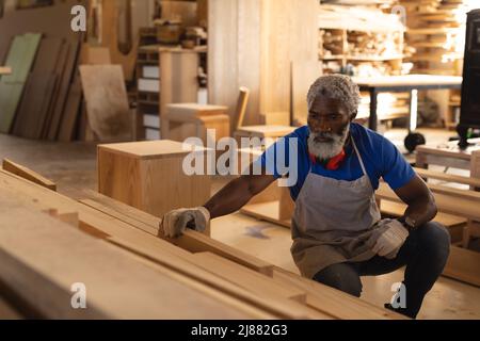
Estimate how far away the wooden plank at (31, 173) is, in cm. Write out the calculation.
Opposite edges: (2, 162), (56, 186)
Physical span ≈ 32.1 cm
Span in pixels = √((56 − 2)² + (186 − 162)²) = 59 px
Focal length ≈ 690 px
Distance from the camera = focal length × physical span ÷ span in pixels = 690 × 32.1 ÷ 59 = 375.4 cm
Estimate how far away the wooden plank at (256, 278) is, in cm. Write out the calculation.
Opposite edges: (193, 256), (304, 303)
Physical span ≈ 35.0 cm
Span in pixels = √((304 − 193)² + (303 − 256)²) = 121 px
Distance from the camera = focal length × physical span ÷ span in pixels = 690 × 35.0 ÷ 121 = 199.6 cm
